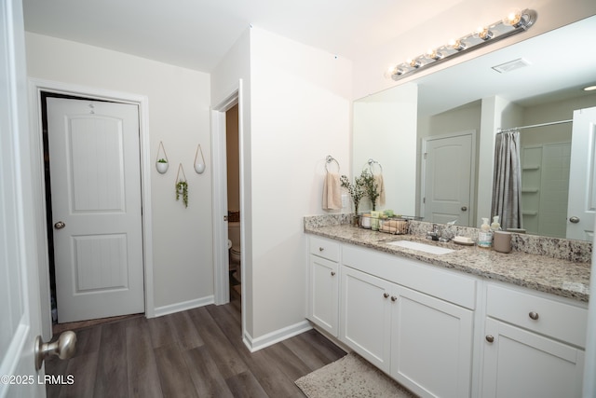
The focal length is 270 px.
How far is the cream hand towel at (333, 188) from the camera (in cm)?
231.8
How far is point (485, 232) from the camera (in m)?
1.58
